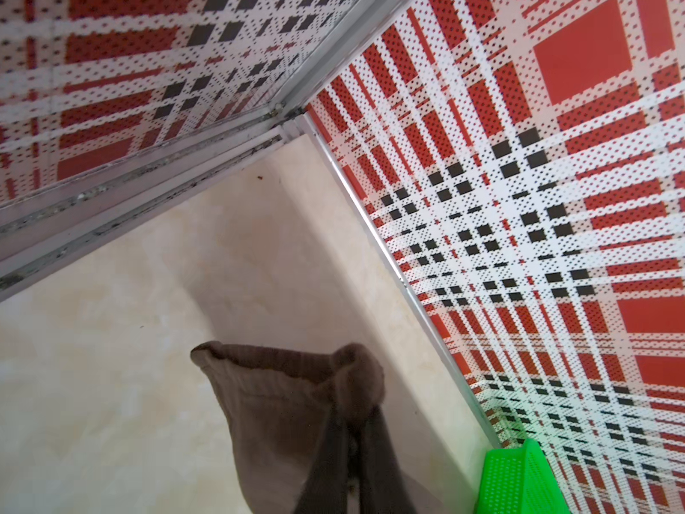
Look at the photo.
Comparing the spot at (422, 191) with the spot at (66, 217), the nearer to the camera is the spot at (66, 217).
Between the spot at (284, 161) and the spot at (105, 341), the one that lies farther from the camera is the spot at (284, 161).
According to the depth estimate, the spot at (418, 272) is 0.60 meters from the camera.
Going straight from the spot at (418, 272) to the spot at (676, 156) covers 0.39 meters.
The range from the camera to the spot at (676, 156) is 0.30 meters.
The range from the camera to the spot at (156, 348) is 0.27 meters.
